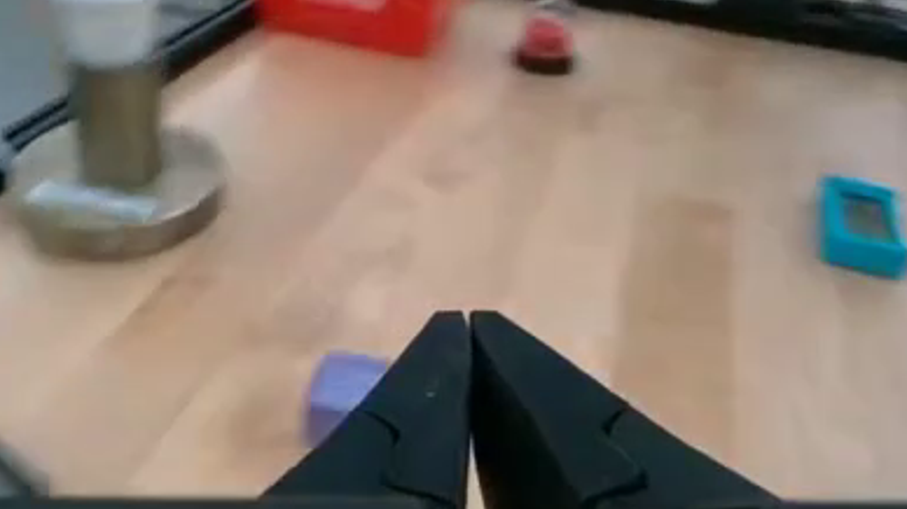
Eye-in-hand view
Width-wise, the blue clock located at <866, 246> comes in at 39 millimetres.
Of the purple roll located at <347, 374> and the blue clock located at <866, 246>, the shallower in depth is the purple roll.
